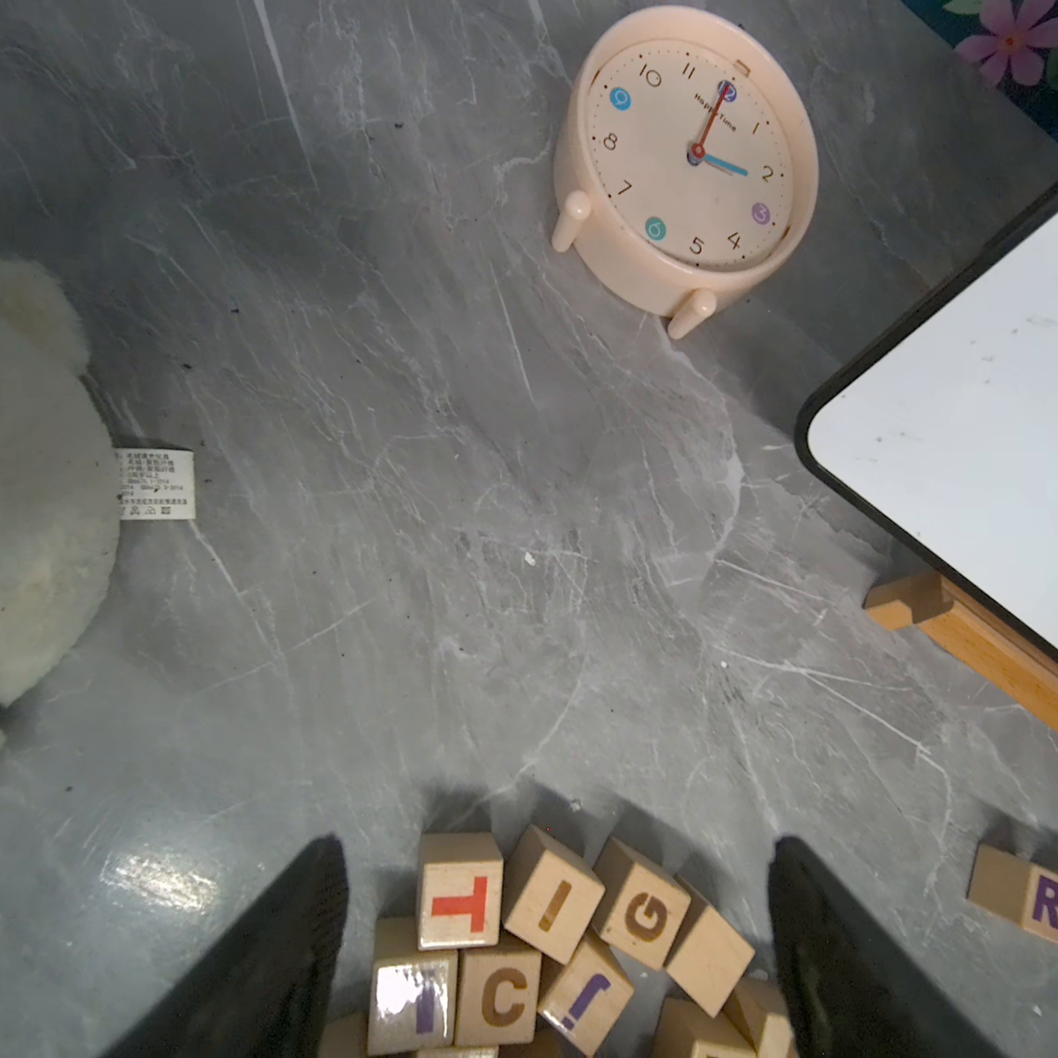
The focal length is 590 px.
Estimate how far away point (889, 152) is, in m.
0.350
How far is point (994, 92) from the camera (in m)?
0.382
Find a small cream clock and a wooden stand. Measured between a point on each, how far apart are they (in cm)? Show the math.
Small cream clock: pixel (686, 156), depth ≈ 27.4 cm
Wooden stand: pixel (921, 600), depth ≈ 27.2 cm
Gap in the image plane ≈ 22.1 cm
Depth gap = 27.4 − 27.2 = 0.2 cm
Straight-line distance = √(gap in the image plane² + depth gap²) = √(22.1² + 0.2²) = 22.1 cm
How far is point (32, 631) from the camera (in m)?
0.184
